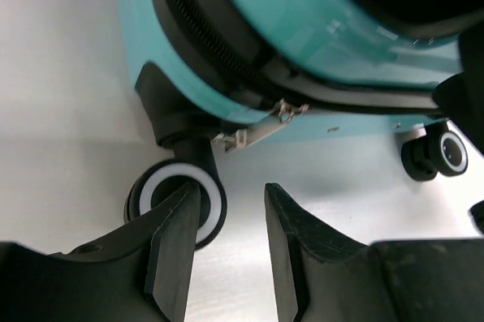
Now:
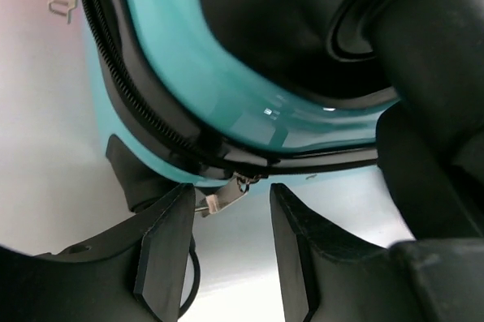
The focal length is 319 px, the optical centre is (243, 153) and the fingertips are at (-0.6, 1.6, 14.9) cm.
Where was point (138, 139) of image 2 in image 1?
[185, 62]
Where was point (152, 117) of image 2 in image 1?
[206, 33]
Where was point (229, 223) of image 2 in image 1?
[249, 167]
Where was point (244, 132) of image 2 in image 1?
[301, 53]
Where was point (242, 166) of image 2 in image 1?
[290, 93]
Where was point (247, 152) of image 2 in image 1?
[298, 76]
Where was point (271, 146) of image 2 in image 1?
[324, 72]
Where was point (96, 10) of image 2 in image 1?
out of view
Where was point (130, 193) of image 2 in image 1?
[159, 127]
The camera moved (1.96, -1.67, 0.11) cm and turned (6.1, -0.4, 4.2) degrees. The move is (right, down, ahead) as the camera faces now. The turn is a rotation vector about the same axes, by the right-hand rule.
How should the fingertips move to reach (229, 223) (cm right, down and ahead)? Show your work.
Match in image 1: (249, 167)
Lens distortion: small
Corrected for the turn = (249, 167) rotated by (-6.1, 0.4, -4.2) degrees = (254, 201)
Disparity in x = 254 − 229 = 25 px
Pixels from centre = 254 − 243 = 11 px
Depth = (focal length × move right − pixels from centre × move ahead) / disparity = (319 × 1.96 − 11 × 0.11) / 25 = (625.24 − 1.21) / 25 = 624.03 / 25 = 25.0 cm
Right of the camera = (x − centre x) × depth / focal length = (229 − 243) × 25.0 / 319 = -1.1 cm
Down from the camera = (y − centre y) × depth / focal length = (223 − 153) × 25.0 / 319 = 5.5 cm
Offset = (right, down, depth) − fingertips = (-1.1, 5.5, 25.0) − (-0.6, 1.6, 14.9) = (-0.5, 3.9, 10.1) cm
Would closing now pinch that exact spot? no
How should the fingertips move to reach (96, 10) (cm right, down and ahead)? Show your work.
Match in image 1: out of view, so can't triangulate
Estimated depth ≈ 13.2 cm
Right of the camera = (x − centre x) × depth / focal length = (96 − 243) × 13.2 / 319 = -6.1 cm
Down from the camera = (y − centre y) × depth / focal length = (10 − 153) × 13.2 / 319 = -5.9 cm
Offset = (right, down, depth) − fingertips = (-6.1, -5.9, 13.2) − (-0.6, 1.6, 14.9) = (-5.5, -7.5, -1.7) cm
Would closing now pinch that exact spot? no
